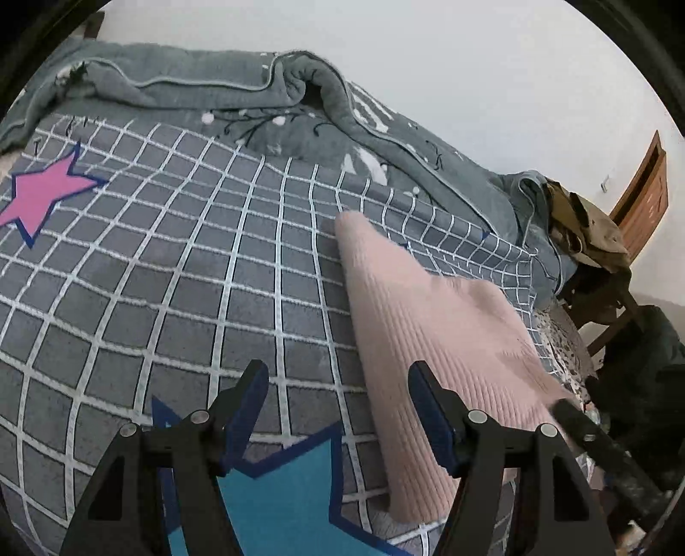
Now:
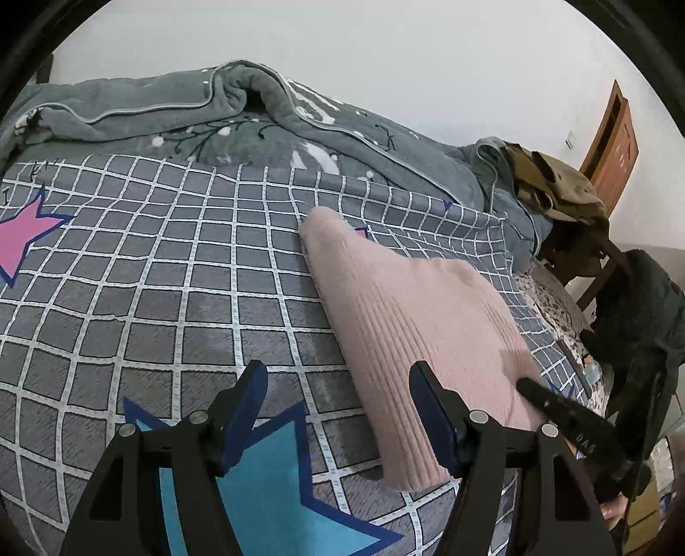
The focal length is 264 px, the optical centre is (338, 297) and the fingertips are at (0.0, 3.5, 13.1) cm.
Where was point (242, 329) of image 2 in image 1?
[285, 338]
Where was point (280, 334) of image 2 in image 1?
[322, 347]
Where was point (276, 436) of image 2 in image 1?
[313, 454]
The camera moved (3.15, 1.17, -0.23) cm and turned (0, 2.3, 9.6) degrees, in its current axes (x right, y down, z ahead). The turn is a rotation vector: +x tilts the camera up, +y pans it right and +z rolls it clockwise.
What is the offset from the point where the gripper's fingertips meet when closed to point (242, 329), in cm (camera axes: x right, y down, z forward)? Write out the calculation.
Same point in image 1: (285, 338)
Lens distortion: too large to triangulate
Estimated depth ≈ 18.9 cm
Right of the camera ≈ -7.2 cm
Down from the camera ≈ 2.4 cm
From the fingertips = (right, down, depth) - fingertips = (-7.2, 2.4, 18.9) - (0.0, 3.5, 13.1) = (-7.2, -1.1, 5.8) cm
Between the fingers? no
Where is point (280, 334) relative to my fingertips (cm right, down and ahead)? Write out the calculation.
Same point in image 1: (322, 347)
Lens distortion: small
With the camera's turn undone = (322, 347) rotated by (0, -2.3, -9.6) degrees = (320, 350)
Parallax in x = 320 - 280 = 40 px
Pixels from centre = 320 - 338 = -18 px
Depth = (focal length · move right - pixels from centre · move ahead) / parallax = (264 · 3.15 - (-18) · (-0.23)) / 40 = (831.6 - 4.14) / 40 = 827.46 / 40 = 20.7 cm
Right of the camera ≈ -4.7 cm
Down from the camera ≈ 2.9 cm
From the fingertips = (right, down, depth) - fingertips = (-4.7, 2.9, 20.7) - (0.0, 3.5, 13.1) = (-4.7, -0.6, 7.6) cm
Between the fingers? no
